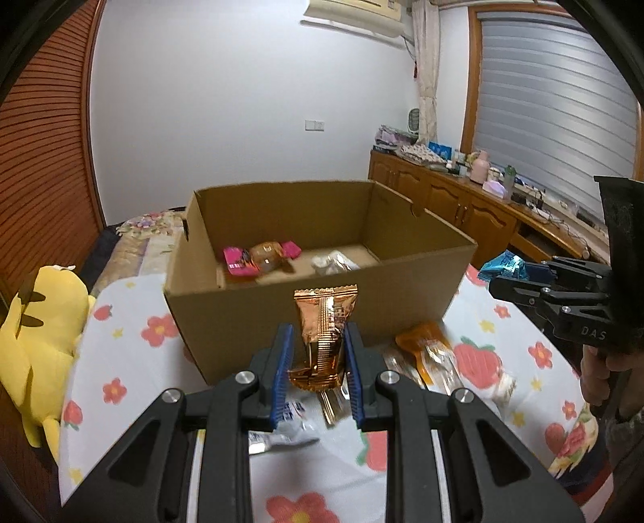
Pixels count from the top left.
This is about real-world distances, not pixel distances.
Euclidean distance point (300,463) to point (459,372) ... 198 mm
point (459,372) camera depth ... 234 mm
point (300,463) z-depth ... 155 mm
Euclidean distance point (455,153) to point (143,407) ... 2225 mm
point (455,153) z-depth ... 1644 mm
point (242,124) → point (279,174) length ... 552 mm
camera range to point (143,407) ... 166 mm
